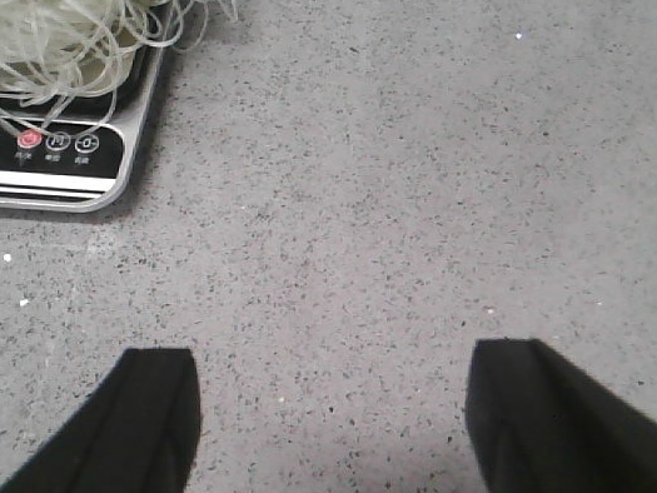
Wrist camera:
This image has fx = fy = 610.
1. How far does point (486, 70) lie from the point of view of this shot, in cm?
Roughly 38.3 cm.
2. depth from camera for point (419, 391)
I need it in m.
I'd estimate 0.280 m.
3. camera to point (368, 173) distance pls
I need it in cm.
33.9 cm.
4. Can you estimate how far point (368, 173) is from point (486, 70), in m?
Best guess: 0.112 m.
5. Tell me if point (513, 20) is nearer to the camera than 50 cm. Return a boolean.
True
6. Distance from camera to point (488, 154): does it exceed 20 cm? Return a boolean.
True
